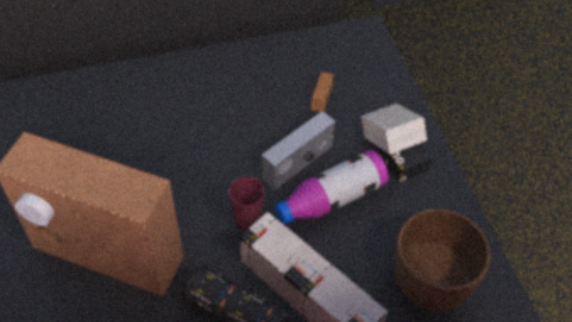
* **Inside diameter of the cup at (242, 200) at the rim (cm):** 4.5 centimetres
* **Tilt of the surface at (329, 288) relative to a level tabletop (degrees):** 0 deg
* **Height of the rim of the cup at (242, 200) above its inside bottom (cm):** 6.8 centimetres
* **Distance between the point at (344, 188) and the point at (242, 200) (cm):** 14.5 centimetres
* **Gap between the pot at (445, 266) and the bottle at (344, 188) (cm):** 8.8 centimetres
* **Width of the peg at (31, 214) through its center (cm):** 4.5 centimetres
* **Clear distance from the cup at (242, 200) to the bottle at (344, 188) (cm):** 1.7 centimetres
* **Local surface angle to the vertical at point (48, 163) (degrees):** 90 deg
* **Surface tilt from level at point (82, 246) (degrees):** 89 deg
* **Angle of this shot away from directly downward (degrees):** 36 deg
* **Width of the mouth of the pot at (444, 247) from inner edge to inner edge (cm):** 10.9 centimetres
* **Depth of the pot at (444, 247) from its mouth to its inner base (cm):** 7.1 centimetres
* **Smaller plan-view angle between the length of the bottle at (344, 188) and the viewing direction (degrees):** 58 deg
